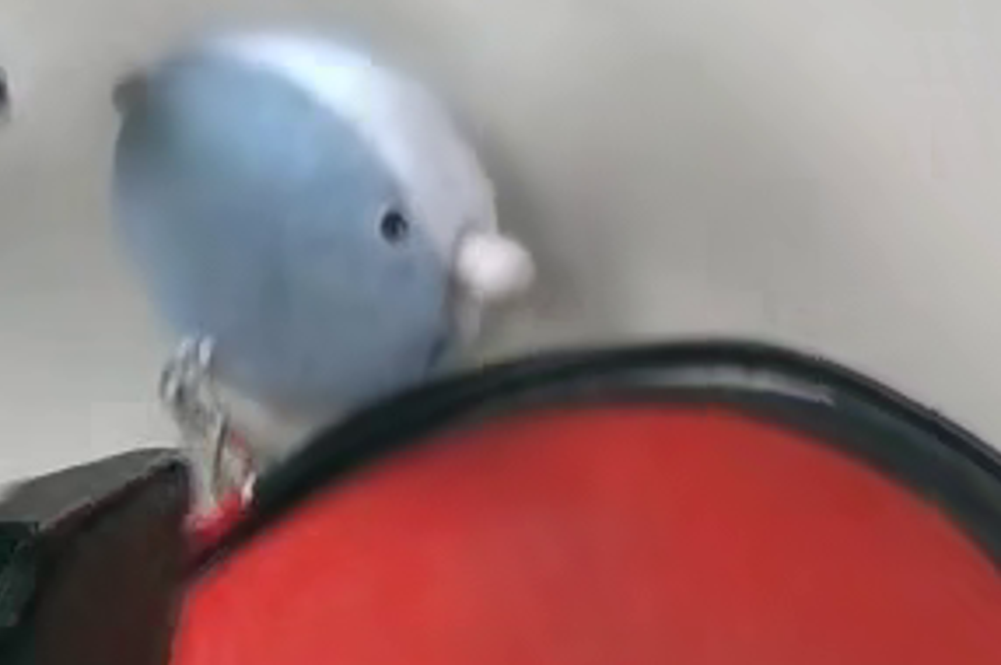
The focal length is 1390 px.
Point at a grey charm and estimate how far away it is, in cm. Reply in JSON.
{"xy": [299, 218], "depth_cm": 24.7}
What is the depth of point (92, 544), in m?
0.083
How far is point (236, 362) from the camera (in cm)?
25.9
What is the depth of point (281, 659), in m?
0.222
